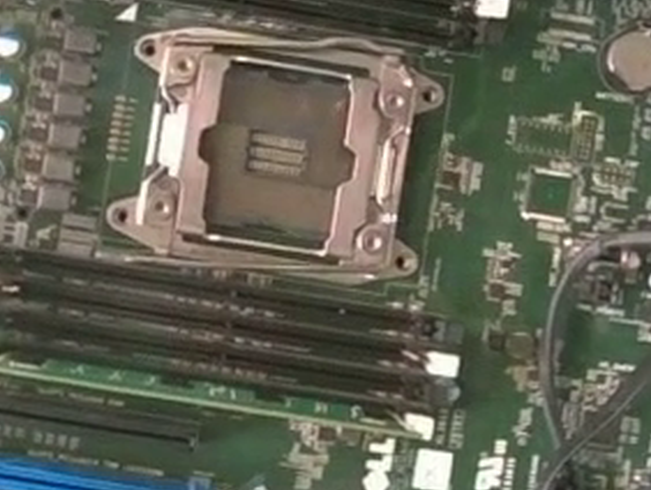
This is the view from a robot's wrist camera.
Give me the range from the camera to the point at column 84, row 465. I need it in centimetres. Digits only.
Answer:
29.8
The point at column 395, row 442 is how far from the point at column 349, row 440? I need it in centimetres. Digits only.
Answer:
1.6
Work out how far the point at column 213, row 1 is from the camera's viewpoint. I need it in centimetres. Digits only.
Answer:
29.4
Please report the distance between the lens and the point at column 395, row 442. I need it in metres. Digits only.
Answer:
0.311
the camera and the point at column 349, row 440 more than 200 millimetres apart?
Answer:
yes
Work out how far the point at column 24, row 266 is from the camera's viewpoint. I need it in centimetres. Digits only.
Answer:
28.7
